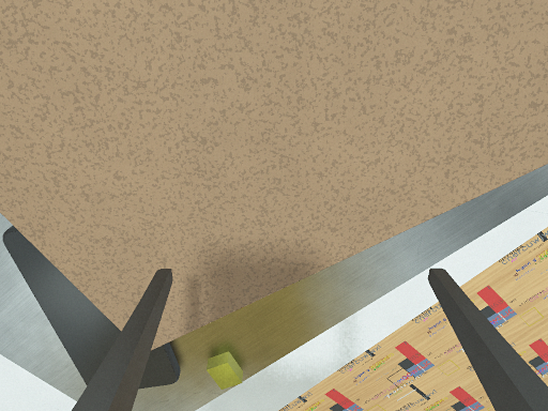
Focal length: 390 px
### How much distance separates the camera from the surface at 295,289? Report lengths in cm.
27.3 cm.

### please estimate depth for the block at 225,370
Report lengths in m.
0.293 m.

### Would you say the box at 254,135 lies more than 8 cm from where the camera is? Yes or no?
Yes.

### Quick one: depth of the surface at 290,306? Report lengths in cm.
27.9 cm.

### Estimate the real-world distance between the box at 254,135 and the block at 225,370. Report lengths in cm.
21.0 cm.

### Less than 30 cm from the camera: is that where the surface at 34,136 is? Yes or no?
Yes.

